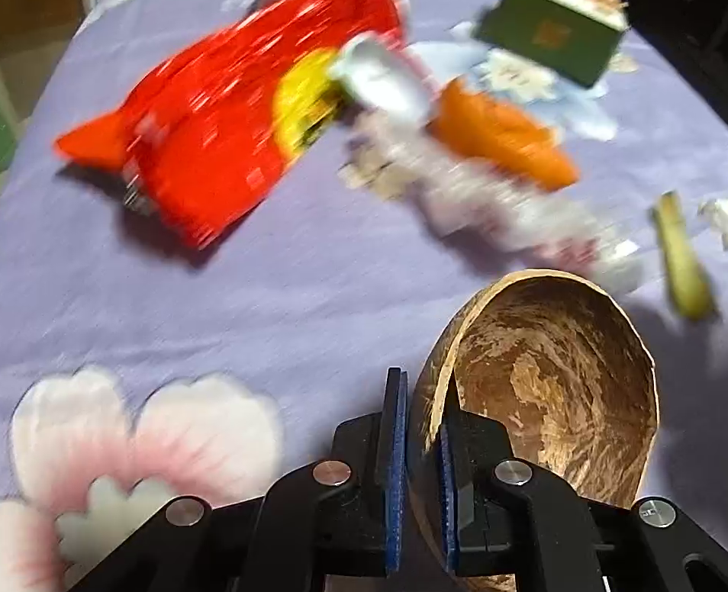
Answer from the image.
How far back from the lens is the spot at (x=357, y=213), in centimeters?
22.6 centimeters
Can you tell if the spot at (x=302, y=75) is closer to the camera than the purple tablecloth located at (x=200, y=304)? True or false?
false
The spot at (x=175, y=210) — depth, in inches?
6.8 inches
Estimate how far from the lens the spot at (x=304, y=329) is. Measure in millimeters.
192 millimeters
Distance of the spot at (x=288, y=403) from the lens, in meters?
0.175 meters
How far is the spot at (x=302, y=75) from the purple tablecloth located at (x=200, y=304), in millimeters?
136 millimeters
